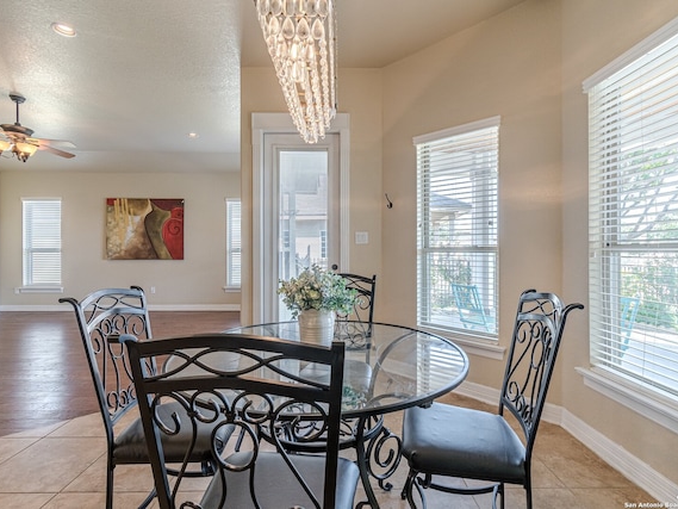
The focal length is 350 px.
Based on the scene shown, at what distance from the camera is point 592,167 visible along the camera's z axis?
6.73 ft

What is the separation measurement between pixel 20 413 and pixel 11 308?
592cm

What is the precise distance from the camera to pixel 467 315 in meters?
2.78

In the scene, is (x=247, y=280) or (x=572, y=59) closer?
(x=572, y=59)

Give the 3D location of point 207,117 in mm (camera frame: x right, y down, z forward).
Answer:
(-1682, -1763, 4500)

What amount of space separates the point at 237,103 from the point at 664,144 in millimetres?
3842

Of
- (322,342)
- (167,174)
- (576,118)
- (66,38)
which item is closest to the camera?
(322,342)

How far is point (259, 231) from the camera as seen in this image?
318cm

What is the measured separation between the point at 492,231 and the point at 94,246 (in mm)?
7360

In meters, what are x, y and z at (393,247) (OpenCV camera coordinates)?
(0.50, -0.06, 3.14)

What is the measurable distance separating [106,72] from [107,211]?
4.38 metres

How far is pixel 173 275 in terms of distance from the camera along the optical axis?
22.7 ft

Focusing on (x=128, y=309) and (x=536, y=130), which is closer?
(x=128, y=309)

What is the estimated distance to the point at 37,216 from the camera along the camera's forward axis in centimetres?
696

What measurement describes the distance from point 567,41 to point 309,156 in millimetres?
2109

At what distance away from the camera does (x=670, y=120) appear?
1.59 metres

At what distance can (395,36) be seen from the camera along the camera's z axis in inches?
108

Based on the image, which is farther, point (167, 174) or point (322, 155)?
point (167, 174)

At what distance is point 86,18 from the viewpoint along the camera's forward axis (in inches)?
98.0

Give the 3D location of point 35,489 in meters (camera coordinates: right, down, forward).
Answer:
(-1.49, 1.15, 1.73)

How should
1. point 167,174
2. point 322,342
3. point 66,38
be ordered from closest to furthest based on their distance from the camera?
point 322,342 → point 66,38 → point 167,174

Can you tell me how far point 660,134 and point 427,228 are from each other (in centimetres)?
159

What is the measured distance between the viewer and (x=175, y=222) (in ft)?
22.6
